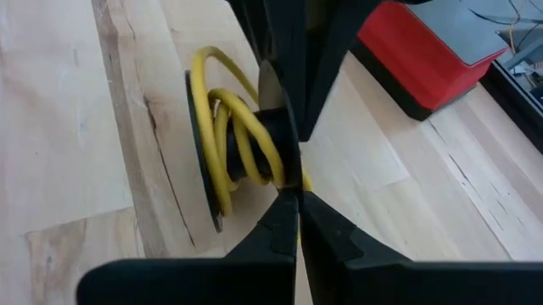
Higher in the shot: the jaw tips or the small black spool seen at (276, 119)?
The small black spool seen at (276, 119).

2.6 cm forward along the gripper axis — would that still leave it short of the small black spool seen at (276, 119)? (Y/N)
N.

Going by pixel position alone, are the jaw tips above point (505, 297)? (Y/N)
Y.

